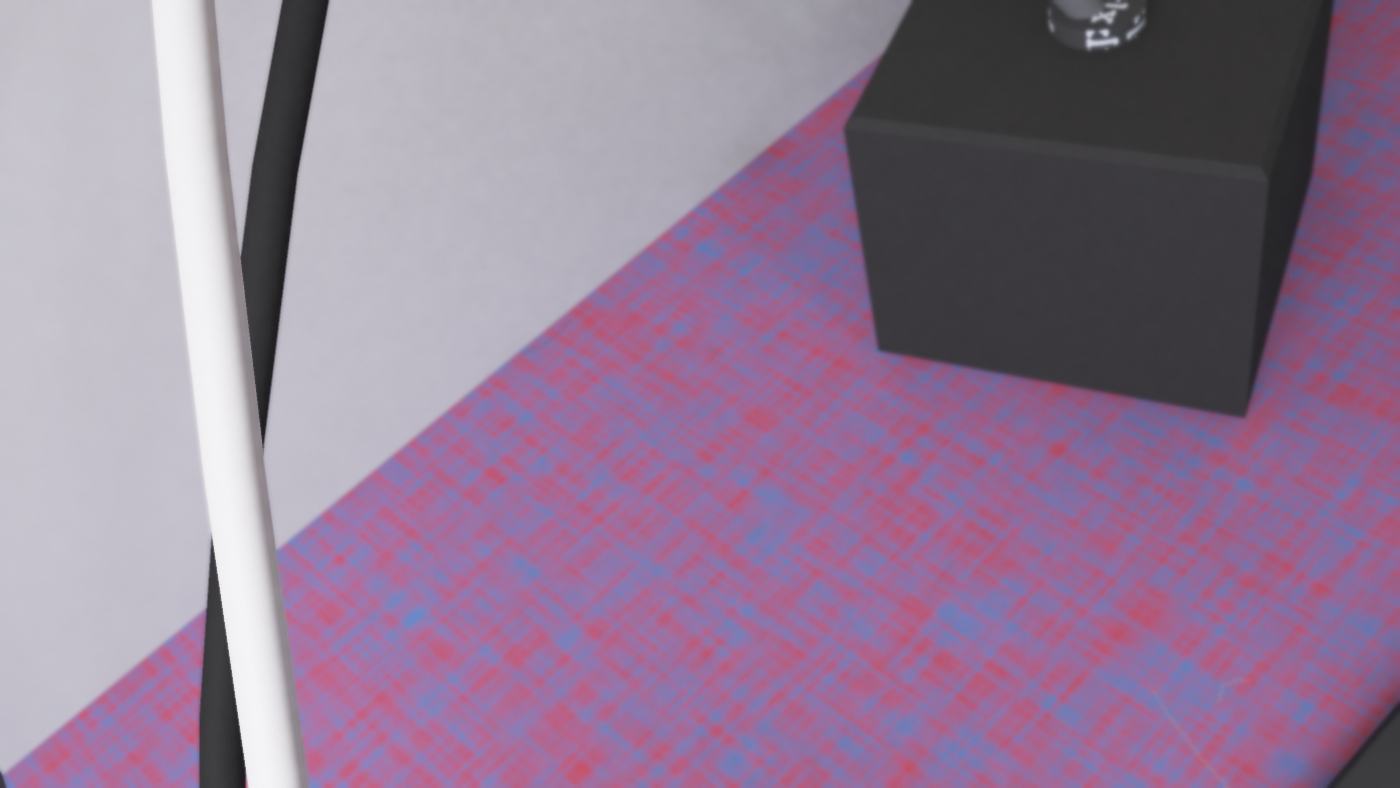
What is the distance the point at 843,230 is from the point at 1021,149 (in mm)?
108

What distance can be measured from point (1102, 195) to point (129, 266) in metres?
0.20

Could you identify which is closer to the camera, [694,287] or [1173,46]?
[1173,46]

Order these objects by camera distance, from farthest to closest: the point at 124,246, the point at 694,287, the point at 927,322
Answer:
1. the point at 694,287
2. the point at 927,322
3. the point at 124,246

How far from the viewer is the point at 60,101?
0.31 m

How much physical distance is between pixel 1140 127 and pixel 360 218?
0.18 metres

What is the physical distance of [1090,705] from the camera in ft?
1.09

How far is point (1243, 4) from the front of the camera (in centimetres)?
35.2

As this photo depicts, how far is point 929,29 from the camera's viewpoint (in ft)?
1.21

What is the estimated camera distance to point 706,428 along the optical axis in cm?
40.3

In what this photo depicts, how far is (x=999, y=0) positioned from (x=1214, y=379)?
0.10m

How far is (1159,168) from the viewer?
326mm

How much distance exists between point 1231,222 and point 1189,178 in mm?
14

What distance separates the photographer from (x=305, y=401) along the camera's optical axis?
38.8cm

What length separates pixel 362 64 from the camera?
355mm

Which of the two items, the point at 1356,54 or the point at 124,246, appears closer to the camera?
the point at 124,246

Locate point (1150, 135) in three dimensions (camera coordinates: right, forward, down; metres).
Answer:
(0.093, 0.330, -0.053)

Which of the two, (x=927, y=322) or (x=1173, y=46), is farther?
(x=927, y=322)

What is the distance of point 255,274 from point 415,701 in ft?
0.68

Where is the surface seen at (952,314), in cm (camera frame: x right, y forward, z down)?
(6.1, 38.5, -1.9)

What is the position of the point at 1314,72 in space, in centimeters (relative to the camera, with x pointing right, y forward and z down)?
(14.1, 36.7, -7.4)

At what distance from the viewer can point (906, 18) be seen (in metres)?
0.37

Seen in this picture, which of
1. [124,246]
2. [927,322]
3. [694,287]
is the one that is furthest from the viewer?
[694,287]
